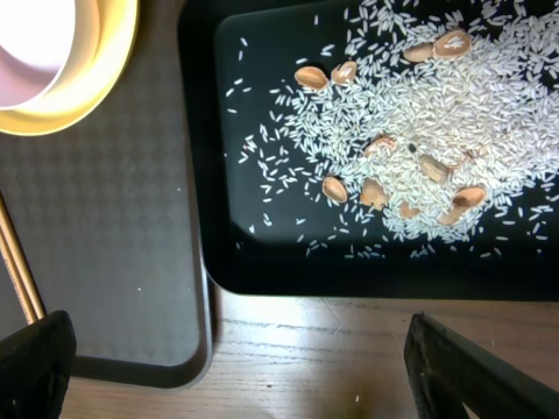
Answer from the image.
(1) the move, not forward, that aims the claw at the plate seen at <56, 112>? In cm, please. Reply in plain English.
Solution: 13.1 centimeters to the left and 2.1 centimeters up should do it.
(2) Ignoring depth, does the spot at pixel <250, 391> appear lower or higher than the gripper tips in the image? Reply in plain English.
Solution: In the image, the spot at pixel <250, 391> appears lower than the gripper tips.
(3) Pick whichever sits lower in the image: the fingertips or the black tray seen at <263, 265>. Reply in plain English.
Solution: The fingertips are lower in the image.
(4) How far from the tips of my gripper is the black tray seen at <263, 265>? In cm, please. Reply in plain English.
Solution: 17.7 centimeters, roughly.
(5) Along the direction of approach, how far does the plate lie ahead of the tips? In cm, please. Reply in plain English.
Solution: 20.3 centimeters along the approach axis.
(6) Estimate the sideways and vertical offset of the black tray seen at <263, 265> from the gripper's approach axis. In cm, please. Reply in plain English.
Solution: The in-plane displacement from the gripper axis to the black tray seen at <263, 265> amounts to 1.9 centimeters to the right and 7.9 centimeters down.
